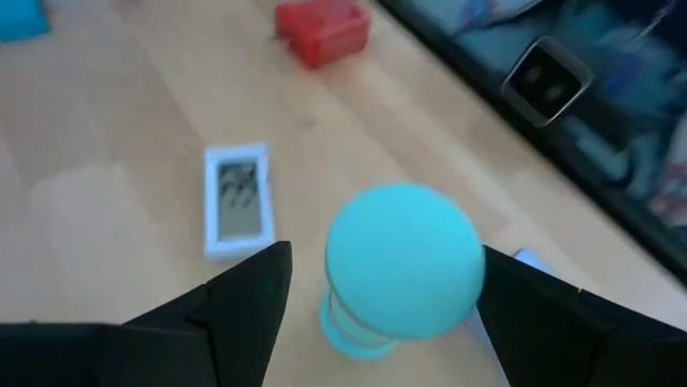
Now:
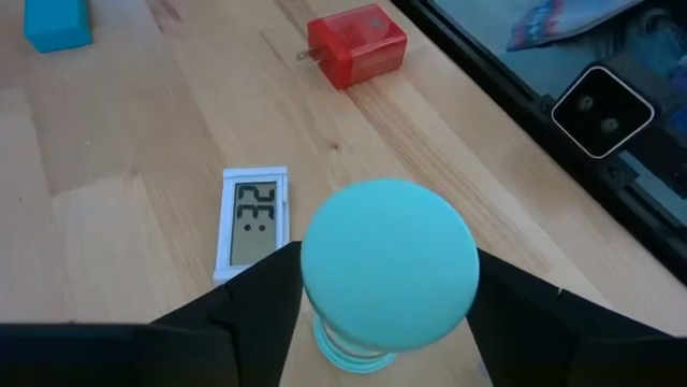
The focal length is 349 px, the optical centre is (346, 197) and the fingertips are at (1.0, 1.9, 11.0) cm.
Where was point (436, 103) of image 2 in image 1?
[399, 81]
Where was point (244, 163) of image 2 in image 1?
[222, 144]
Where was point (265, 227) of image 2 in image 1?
[249, 203]
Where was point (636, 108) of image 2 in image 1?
[571, 77]
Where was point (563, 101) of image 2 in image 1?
[513, 74]
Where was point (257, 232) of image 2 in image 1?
[242, 209]
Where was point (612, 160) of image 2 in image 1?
[557, 125]
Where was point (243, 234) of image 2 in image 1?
[229, 212]
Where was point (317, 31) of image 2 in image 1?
[283, 16]
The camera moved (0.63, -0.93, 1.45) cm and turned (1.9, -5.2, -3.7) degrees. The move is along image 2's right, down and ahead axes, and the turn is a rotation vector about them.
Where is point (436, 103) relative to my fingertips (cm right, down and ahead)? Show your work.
Same point in image 1: (399, 81)
Lens distortion: small
With the camera's turn undone = (399, 81) rotated by (-1.9, 5.2, 3.7) degrees = (438, 96)
Parallax in y = 96 - 103 = -7 px, too small to triangulate
Depth ≈ 24.6 cm
Right of the camera = (x - centre x) × depth / focal length = (436 - 346) × 24.6 / 349 = 6.3 cm
Down from the camera = (y - centre y) × depth / focal length = (103 - 197) × 24.6 / 349 = -6.6 cm
From the fingertips = (right, down, depth) - fingertips = (6.3, -6.6, 24.6) - (1.0, 1.9, 11.0) = (5.3, -8.5, 13.6) cm
Is that point where the fingertips would close? no
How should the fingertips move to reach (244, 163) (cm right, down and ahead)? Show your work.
Same point in image 1: (222, 144)
Lens distortion: small
With the camera's turn undone = (222, 144) rotated by (-1.9, 5.2, 3.7) degrees = (260, 150)
Parallax in x = 260 - 244 = 16 px
Pixels from centre = 260 - 346 = -86 px
Depth = (focal length × move right - pixels from centre × move ahead) / parallax = (349 × 0.63 - (-86) × 1.45) / 16 = (219.87 - (-124.7)) / 16 = 344.57 / 16 = 21.5 cm
Right of the camera = (x - centre x) × depth / focal length = (244 - 346) × 21.5 / 349 = -6.3 cm
Down from the camera = (y - centre y) × depth / focal length = (163 - 197) × 21.5 / 349 = -2.1 cm
From the fingertips = (right, down, depth) - fingertips = (-6.3, -2.1, 21.5) - (1.0, 1.9, 11.0) = (-7.3, -4.0, 10.5) cm
Is that point where the fingertips would close? no
